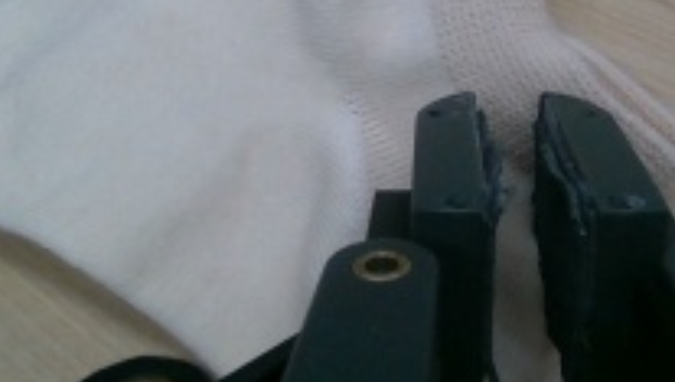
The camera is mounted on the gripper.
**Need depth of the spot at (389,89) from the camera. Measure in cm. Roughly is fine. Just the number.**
10

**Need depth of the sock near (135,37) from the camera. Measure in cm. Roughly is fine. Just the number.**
12

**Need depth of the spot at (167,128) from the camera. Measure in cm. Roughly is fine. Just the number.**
11

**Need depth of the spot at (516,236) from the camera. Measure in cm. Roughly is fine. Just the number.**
10

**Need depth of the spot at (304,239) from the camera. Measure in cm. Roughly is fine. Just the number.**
10

